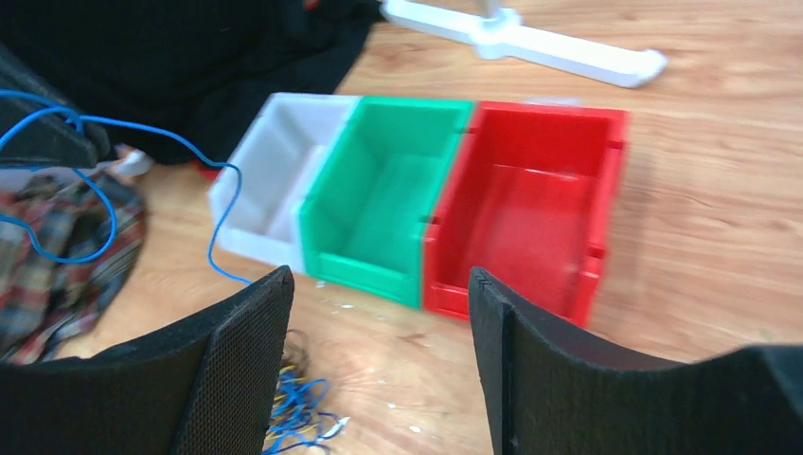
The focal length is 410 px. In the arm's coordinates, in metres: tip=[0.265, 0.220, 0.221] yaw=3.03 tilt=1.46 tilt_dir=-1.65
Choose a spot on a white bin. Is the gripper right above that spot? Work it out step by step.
White bin: at (279, 155)
Where the gripper would land: (476, 392)
Offset right in the image: about -0.197 m
Offset up in the image: about 0.267 m
Image right, in the arm's axes = (cos(yaw), sin(yaw)) = (cos(3.03), sin(3.03)) = (-0.994, 0.111)
Image up, in the arm's axes = (-sin(yaw), cos(yaw)) = (-0.111, -0.994)
Move = offset right * image right + offset up * image up = -0.197 * (-0.994, 0.111) + 0.267 * (-0.111, -0.994) = (0.166, -0.287) m
Goal = tip + move = (0.265, 0.220) + (0.166, -0.287) = (0.431, -0.067) m
Distance to move = sqrt(0.166^2 + (-0.287)^2) = 0.332 m
Lined up (within 0.02 m)? 0.332 >= 0.02, so no
